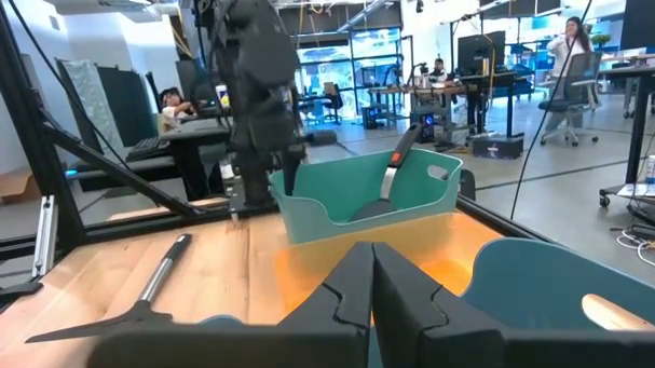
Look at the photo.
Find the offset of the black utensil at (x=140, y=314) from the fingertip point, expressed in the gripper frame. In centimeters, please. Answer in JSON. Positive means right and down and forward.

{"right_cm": -25.9, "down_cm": 23.0, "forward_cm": 25.3}

